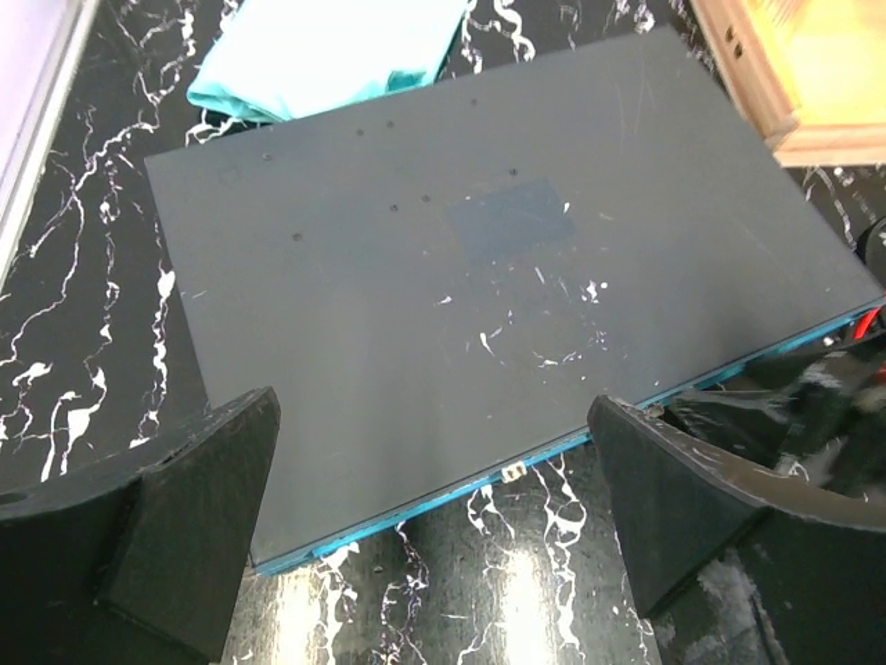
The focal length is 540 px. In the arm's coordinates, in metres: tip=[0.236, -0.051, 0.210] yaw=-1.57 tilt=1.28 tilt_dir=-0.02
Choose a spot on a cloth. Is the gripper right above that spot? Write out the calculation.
Cloth: at (291, 58)
Spot straight below the gripper: (421, 491)
Error right in the picture: about -0.113 m
Error up in the picture: about 0.338 m
Picture right, in the arm's axes = (cos(yaw), sin(yaw)) = (cos(-1.57), sin(-1.57)) = (0.001, -1.000)
Picture up, in the arm's axes = (-sin(yaw), cos(yaw)) = (1.000, 0.001)
Move = error right * picture right + error up * picture up = -0.113 * (0.001, -1.000) + 0.338 * (1.000, 0.001) = (0.338, 0.113) m
New position = tip + move = (0.236, -0.051) + (0.338, 0.113) = (0.574, 0.062) m
Length of the move = sqrt(0.338^2 + 0.113^2) = 0.356 m
Lined up (within 0.02 m)? 0.356 >= 0.02, so no
